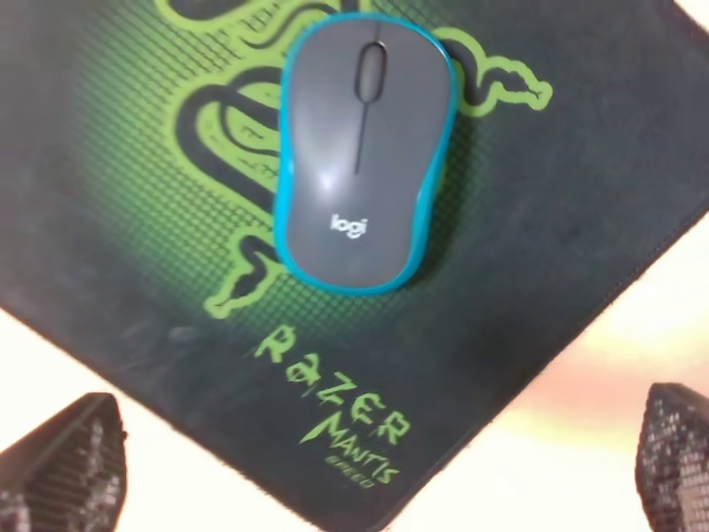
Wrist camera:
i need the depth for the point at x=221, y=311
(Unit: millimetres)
273 mm, roughly.
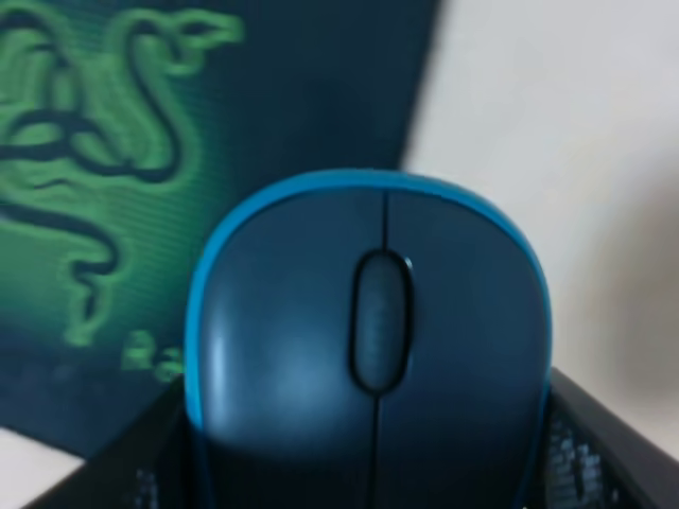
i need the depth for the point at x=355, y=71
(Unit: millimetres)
241 mm, roughly.
